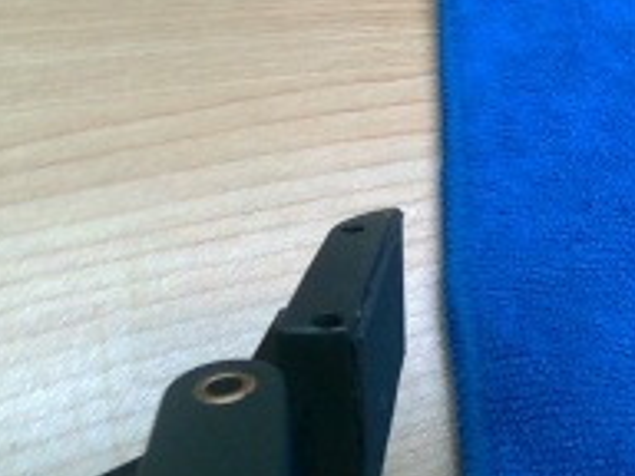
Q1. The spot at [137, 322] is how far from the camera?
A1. 15.2 cm

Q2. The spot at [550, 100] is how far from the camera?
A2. 18.4 cm

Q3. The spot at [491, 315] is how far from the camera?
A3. 15.1 cm

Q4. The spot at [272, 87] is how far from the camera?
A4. 18.6 cm

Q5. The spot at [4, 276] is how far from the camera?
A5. 15.7 cm

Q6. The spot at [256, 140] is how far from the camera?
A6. 17.7 cm

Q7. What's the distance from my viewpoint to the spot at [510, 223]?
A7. 16.4 cm

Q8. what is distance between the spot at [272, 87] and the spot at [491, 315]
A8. 8.1 cm

